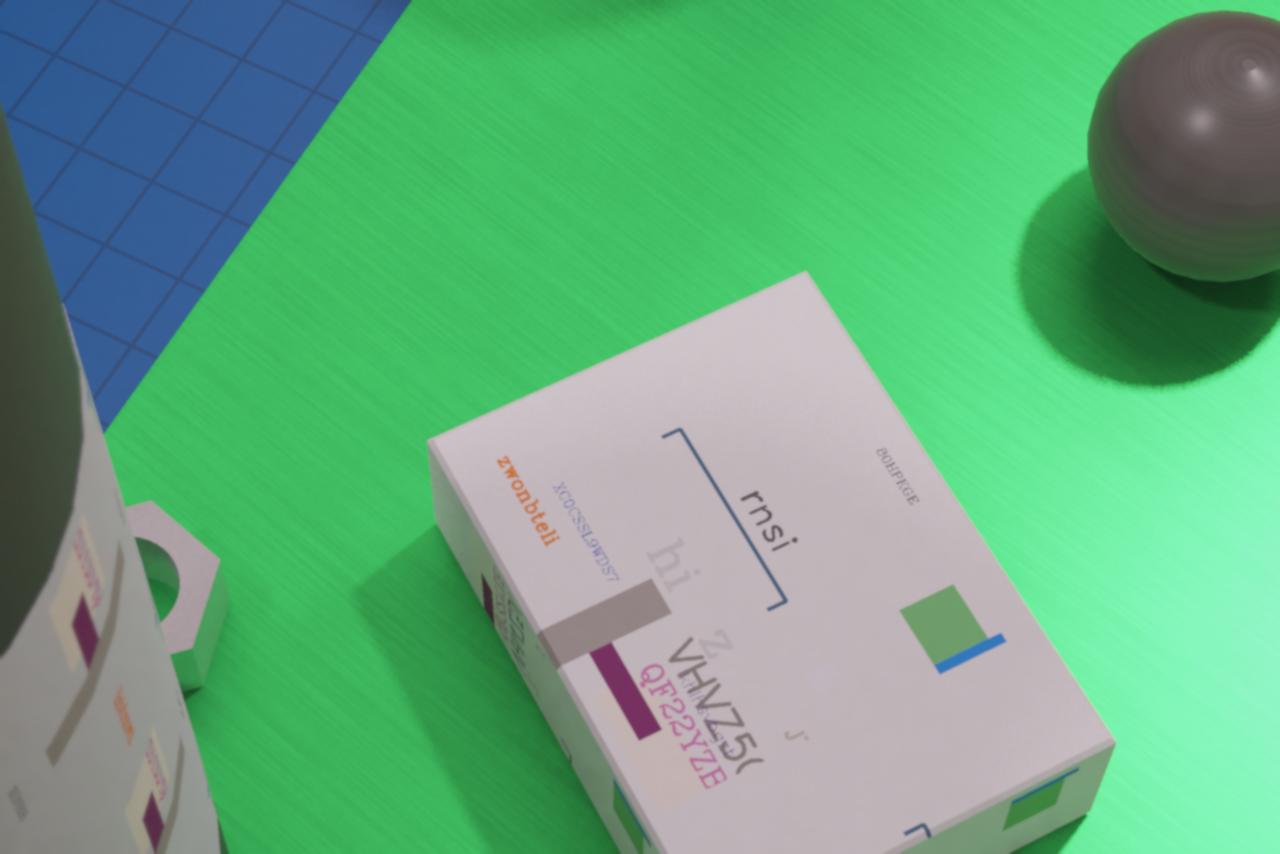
<question>Say the depth of the box @ (763, 602).</question>
<answer>around 41.5 cm</answer>
<question>Say the depth of the ball @ (1194, 146).</question>
<answer>around 44.2 cm</answer>
<question>What's the depth to pixel (560, 401)?</question>
<answer>around 43.1 cm</answer>
<question>please estimate depth for pixel (817, 689)</question>
<answer>around 40.8 cm</answer>
<question>Between pixel (682, 379) and pixel (208, 810), which is nearer the lens?</question>
<answer>pixel (208, 810)</answer>
